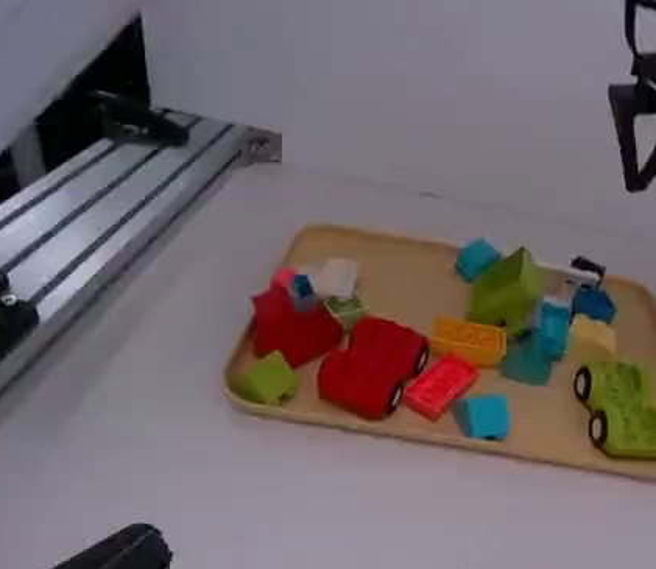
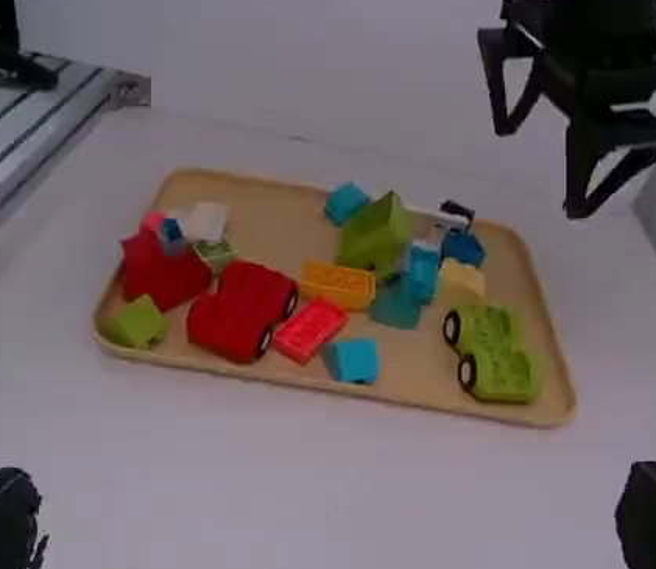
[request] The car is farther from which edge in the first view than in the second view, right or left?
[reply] Left.
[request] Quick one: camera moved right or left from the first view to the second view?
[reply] Right.
